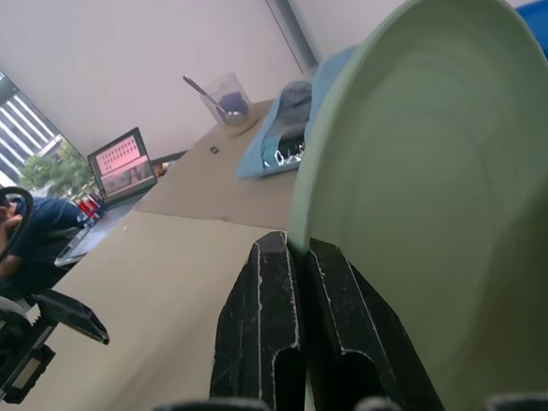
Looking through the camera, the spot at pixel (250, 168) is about fifty-six centimetres away.
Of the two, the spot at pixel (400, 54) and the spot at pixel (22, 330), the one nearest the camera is the spot at pixel (400, 54).
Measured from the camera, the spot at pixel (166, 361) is thirty-nine centimetres away.
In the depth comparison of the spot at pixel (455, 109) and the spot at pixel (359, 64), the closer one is the spot at pixel (359, 64).
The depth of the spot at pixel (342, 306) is seven centimetres.
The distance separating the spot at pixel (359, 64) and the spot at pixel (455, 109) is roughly eight centimetres.
